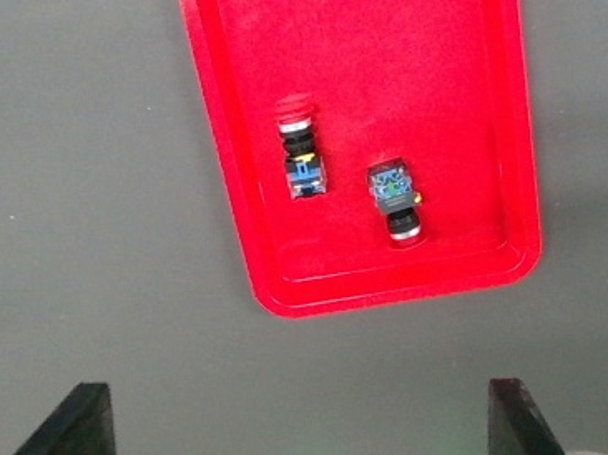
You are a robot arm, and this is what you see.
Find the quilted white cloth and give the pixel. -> I don't see the quilted white cloth anywhere in the frame.
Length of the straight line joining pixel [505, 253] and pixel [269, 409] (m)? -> Approximately 0.295 metres.
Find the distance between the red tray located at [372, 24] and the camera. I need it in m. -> The red tray located at [372, 24] sits about 0.531 metres away.
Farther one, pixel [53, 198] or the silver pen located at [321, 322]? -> There isn't a silver pen in this view.
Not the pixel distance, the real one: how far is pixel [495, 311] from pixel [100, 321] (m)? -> I get 0.393 metres.
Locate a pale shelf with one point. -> I don't see a pale shelf.
